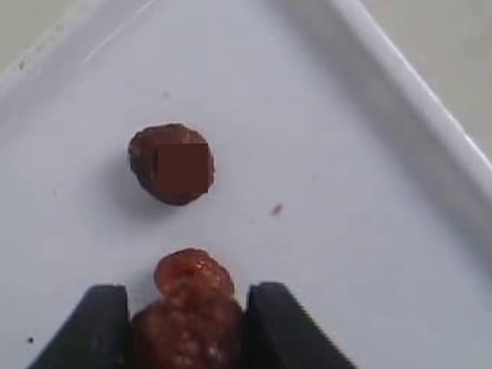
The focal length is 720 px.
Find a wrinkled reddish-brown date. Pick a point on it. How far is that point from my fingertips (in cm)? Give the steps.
Where the fingertips would meet: at (189, 339), depth: about 12.0 cm
Wrinkled reddish-brown date: at (188, 356), depth: about 10.2 cm
Forward = object depth - fingertip depth = 10.2 - 12.0 = -1.8 cm
Right of the fingertips: about 0.0 cm
Down from the fingertips: about -0.3 cm
Distance = sqrt(forward^2 + right^2 + down^2) = sqrt((-1.8)^2 + 0.0^2 + (-0.3)^2) = 1.8 cm
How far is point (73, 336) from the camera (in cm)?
9.7
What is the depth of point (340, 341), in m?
0.217
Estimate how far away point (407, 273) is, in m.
0.210
